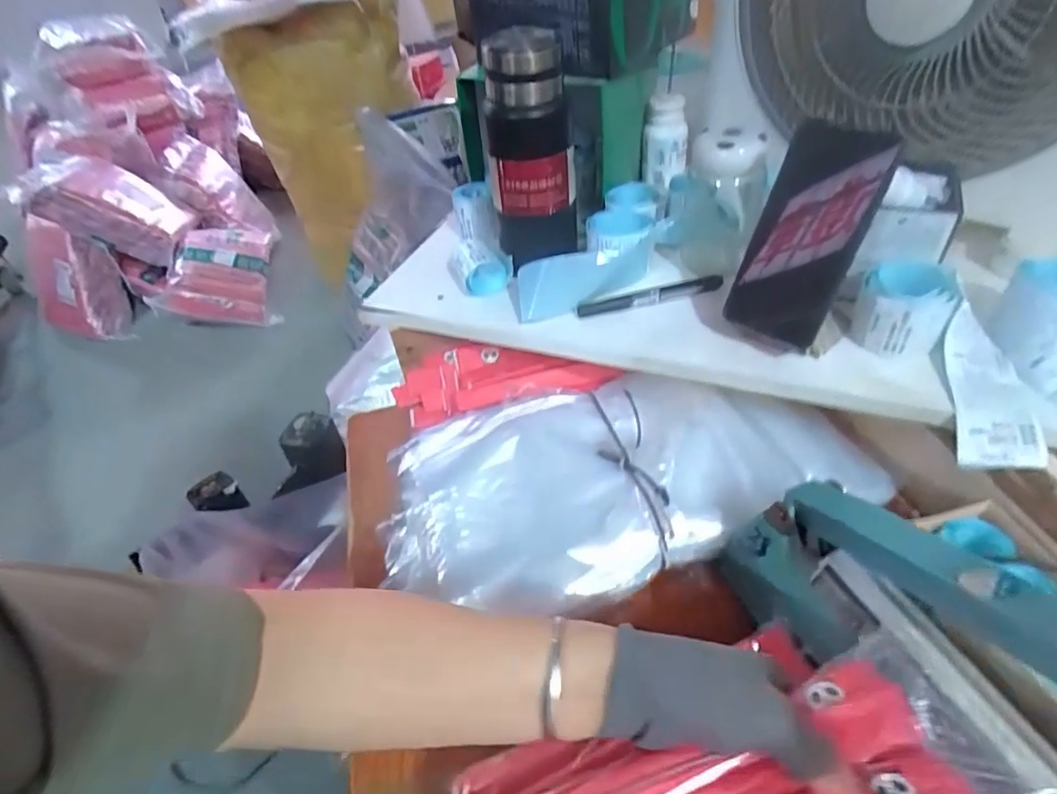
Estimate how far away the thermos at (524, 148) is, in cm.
56.1
